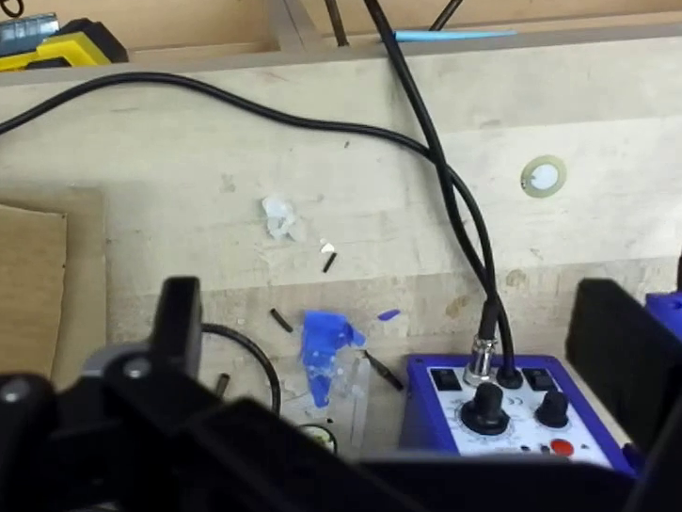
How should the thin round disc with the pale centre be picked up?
Gently by its edges, without bending it
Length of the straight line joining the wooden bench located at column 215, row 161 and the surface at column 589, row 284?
26.5 centimeters.
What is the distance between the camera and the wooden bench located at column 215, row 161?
38.7 centimeters.
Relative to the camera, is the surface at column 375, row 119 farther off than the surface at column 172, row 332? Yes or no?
Yes.
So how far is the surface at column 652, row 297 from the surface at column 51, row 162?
34.4 centimeters.
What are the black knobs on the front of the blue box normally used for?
Adjusting its settings
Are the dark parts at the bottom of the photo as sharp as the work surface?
No, the dark parts close to the camera look blurrier than the work surface.
